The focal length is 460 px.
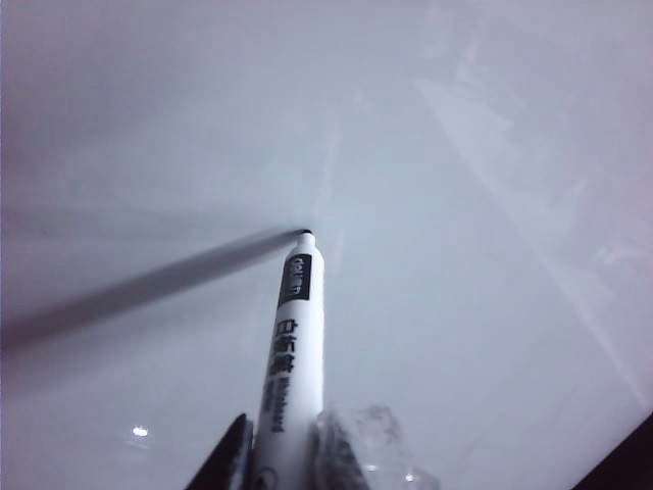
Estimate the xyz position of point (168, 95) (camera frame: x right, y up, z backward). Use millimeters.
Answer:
(-60, 54, -171)

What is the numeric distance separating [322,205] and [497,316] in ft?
0.335

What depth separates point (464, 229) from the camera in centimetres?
20.1

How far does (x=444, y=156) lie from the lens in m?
0.184

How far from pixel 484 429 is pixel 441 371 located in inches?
2.21

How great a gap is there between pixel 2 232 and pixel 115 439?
14.2cm

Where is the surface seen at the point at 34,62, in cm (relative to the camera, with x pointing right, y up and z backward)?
(-10.6, 6.4, -16.6)

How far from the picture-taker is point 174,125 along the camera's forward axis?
0.579 feet

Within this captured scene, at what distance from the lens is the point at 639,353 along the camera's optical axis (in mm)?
235

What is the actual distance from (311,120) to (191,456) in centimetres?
22.4

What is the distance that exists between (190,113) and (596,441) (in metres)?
0.283

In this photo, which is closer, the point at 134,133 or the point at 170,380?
the point at 134,133

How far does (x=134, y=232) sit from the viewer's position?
202 millimetres

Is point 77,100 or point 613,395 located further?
point 613,395

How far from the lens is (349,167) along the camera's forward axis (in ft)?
0.604

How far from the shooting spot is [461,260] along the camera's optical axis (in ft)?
0.685

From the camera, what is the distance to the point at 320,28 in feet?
0.520

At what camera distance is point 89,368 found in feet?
0.808

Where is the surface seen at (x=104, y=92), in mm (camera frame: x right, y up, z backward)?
(-83, 55, -171)

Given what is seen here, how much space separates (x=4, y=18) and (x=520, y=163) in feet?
0.642

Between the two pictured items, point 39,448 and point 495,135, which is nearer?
point 495,135
